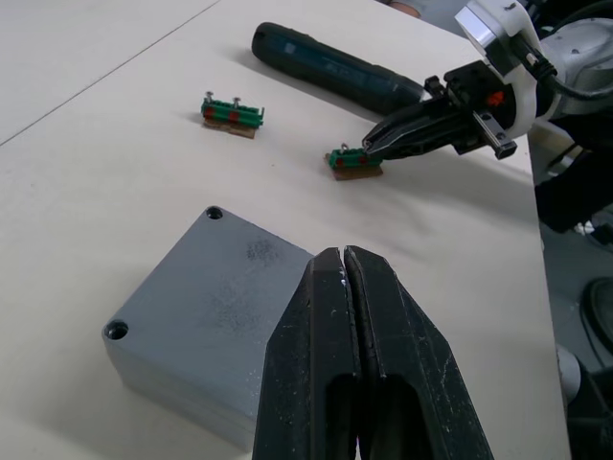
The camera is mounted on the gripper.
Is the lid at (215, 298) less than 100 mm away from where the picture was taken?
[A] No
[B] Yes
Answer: [A]
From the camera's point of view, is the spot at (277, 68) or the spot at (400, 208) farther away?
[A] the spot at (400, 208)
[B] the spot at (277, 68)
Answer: [B]
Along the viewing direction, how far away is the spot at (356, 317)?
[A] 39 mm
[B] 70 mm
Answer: [B]
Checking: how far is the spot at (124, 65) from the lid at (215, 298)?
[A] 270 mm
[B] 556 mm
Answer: [A]
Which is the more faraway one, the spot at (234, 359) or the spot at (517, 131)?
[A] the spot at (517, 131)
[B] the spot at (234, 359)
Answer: [A]
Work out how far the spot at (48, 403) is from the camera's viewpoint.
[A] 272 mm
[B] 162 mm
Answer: [B]
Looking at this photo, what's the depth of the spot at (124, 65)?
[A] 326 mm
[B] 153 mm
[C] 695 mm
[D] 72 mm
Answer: [A]
